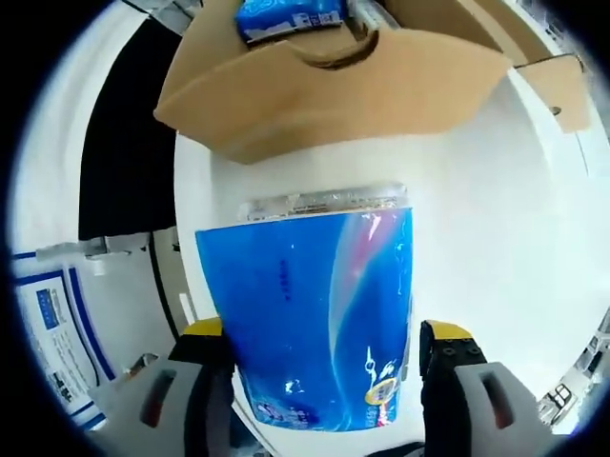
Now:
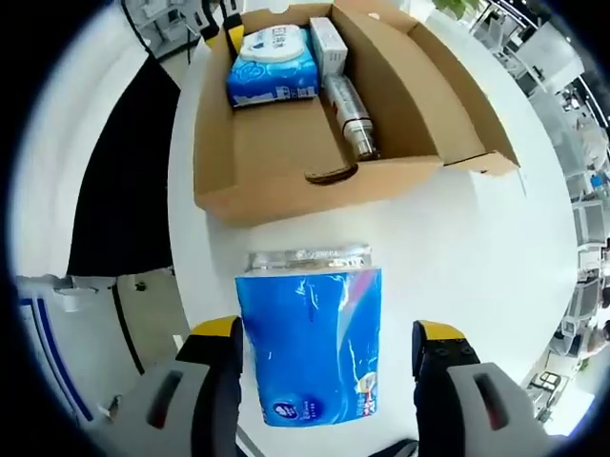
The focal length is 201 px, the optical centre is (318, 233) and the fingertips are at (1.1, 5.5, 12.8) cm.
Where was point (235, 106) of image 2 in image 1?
[250, 41]
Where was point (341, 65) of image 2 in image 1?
out of view
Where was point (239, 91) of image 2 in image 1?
[251, 25]
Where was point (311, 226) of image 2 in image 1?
[335, 161]
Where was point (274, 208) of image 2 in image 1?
[268, 118]
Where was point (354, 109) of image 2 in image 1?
[387, 25]
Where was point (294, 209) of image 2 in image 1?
[304, 127]
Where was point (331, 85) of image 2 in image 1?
[358, 8]
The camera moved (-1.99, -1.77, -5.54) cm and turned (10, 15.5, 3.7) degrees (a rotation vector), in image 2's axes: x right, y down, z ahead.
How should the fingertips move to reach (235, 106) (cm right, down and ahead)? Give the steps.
In image 1: (250, 41)
Lens distortion: too large to triangulate
Estimated depth: about 18.4 cm
Right of the camera: about -9.6 cm
Down from the camera: about -14.8 cm
Offset = (right, down, depth) - fingertips = (-9.6, -14.8, 18.4) - (1.1, 5.5, 12.8) = (-10.7, -20.3, 5.6) cm
Between the fingers? no
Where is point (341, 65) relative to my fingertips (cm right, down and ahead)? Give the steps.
In image 1: out of view, so can't triangulate
Estimated depth: about 16.9 cm
Right of the camera: about 2.7 cm
Down from the camera: about -19.4 cm
Offset = (right, down, depth) - fingertips = (2.7, -19.4, 16.9) - (1.1, 5.5, 12.8) = (1.6, -24.9, 4.1) cm
Between the fingers? no
